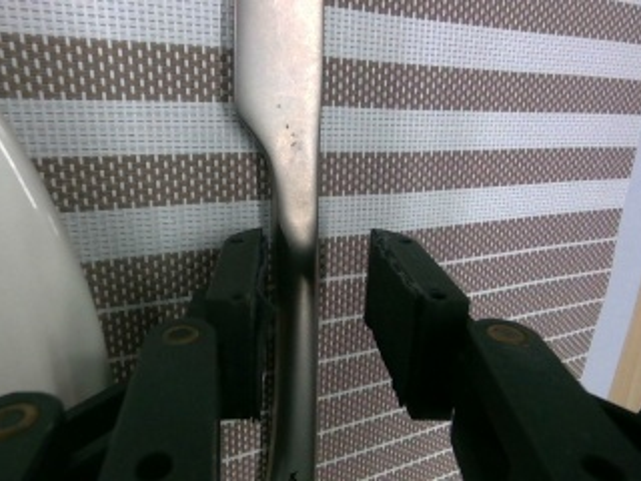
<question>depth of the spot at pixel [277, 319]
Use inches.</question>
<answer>3.7in</answer>
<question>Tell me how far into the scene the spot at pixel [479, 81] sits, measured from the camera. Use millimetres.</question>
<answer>129mm</answer>
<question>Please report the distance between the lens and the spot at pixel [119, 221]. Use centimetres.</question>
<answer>9.0cm</answer>
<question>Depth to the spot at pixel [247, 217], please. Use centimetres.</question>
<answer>9.9cm</answer>
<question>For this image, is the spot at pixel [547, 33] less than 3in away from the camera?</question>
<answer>no</answer>
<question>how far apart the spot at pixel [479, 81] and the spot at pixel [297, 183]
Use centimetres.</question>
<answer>7.4cm</answer>
